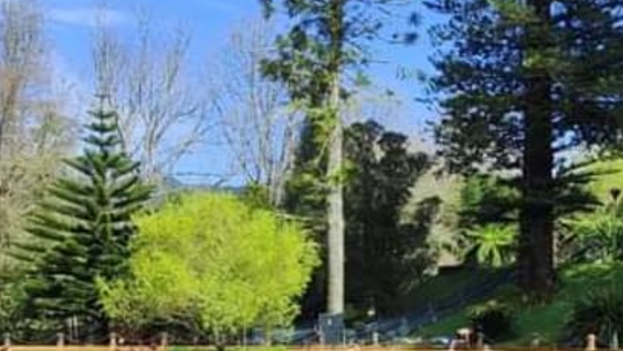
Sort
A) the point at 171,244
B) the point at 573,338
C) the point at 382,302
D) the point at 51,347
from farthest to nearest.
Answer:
the point at 382,302, the point at 51,347, the point at 573,338, the point at 171,244

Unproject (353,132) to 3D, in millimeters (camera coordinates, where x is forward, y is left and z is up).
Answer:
(47071, -1850, 1886)

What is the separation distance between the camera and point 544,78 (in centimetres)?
3443

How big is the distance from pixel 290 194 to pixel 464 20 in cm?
1496

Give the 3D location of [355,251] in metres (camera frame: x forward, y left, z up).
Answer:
(45.80, -1.86, -3.22)

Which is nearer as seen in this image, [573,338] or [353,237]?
[573,338]

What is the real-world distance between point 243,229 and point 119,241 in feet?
48.1

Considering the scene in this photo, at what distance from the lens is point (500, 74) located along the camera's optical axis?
3492cm

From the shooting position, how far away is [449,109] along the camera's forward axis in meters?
35.4

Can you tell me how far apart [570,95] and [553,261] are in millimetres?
6127

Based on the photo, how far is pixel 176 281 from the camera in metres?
24.5

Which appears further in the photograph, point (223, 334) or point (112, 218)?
point (112, 218)

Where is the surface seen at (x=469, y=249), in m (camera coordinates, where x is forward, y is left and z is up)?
(49.33, -7.31, -3.42)

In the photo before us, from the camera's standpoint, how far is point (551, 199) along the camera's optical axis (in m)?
34.7

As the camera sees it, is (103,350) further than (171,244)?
Yes

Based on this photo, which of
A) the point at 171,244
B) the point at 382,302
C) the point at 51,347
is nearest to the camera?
the point at 171,244

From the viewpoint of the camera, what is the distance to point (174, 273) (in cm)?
2448

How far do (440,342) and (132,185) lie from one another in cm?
1292

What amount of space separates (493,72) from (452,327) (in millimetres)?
8668

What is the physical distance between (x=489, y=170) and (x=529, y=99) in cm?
440

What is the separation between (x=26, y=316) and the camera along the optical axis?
127ft

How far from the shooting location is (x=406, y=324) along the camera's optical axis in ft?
125

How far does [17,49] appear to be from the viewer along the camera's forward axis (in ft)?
157
